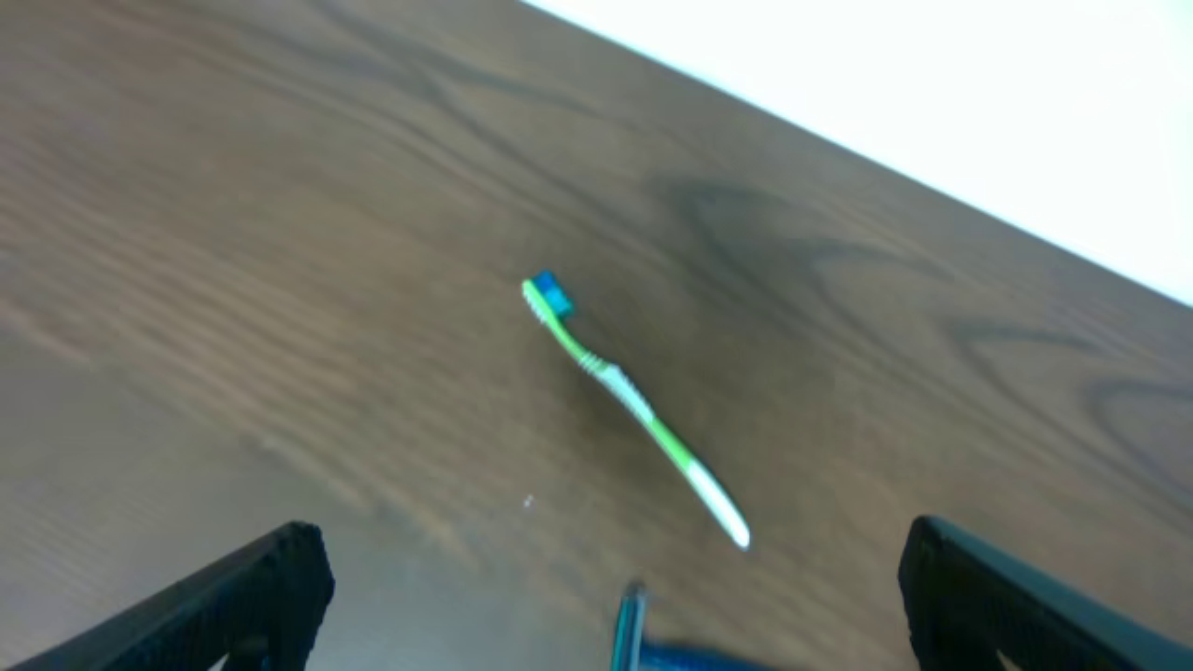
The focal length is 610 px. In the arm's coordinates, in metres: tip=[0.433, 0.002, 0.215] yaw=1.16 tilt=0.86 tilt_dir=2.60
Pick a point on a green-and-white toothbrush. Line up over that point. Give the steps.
Green-and-white toothbrush: pixel (634, 410)
Going straight down, the gripper lands at: (528, 575)
Offset right in the image ≈ 0.055 m
Offset up in the image ≈ 0.087 m
Image right, in the arm's axes = (cos(yaw), sin(yaw)) = (cos(1.16), sin(1.16)) = (0.399, 0.917)
Image up, in the arm's axes = (-sin(yaw), cos(yaw)) = (-0.917, 0.399)
Move = offset right × image right + offset up × image up = 0.055 × (0.399, 0.917) + 0.087 × (-0.917, 0.399) = (-0.058, 0.085) m
New position = tip + move = (0.433, 0.002) + (-0.058, 0.085) = (0.375, 0.087) m
Length of the move = √((-0.058)² + 0.085²) = 0.103 m
Lined up to begin with (within 0.02 m)? 0.103 ≥ 0.02, so no
